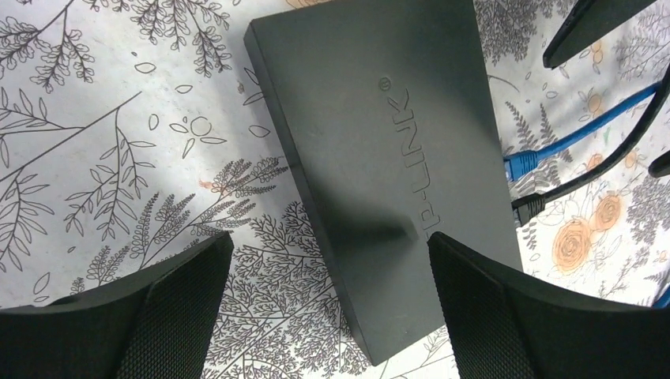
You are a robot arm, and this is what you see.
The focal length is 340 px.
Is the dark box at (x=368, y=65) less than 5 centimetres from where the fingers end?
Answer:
no
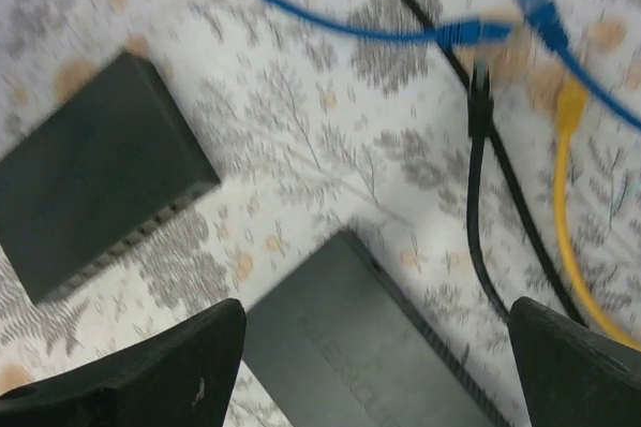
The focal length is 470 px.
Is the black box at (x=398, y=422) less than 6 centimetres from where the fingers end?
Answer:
no
